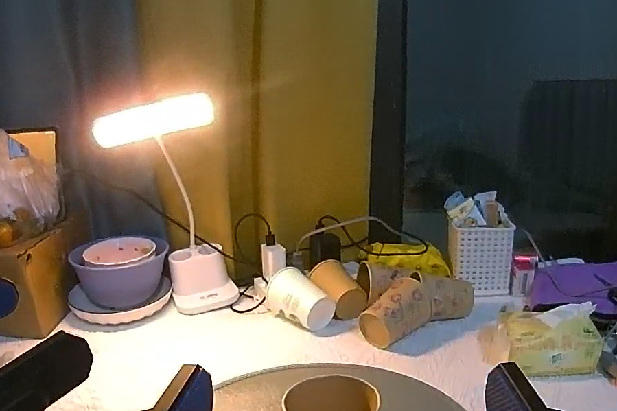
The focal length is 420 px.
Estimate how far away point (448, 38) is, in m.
0.689
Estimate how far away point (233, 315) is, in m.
0.606
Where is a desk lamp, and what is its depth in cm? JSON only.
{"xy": [200, 276], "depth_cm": 63.2}
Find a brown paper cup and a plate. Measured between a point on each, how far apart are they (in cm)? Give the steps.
Brown paper cup: at (401, 310), depth ≈ 51.8 cm
Plate: at (85, 310), depth ≈ 54.0 cm
Offset in the image plane ≈ 46.0 cm
Depth offset = 54.0 − 51.8 = 2.2 cm
Distance = √(offset in the image plane² + depth offset²) = √(46.0² + 2.2²) = 46.1 cm
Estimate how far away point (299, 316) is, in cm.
55.5
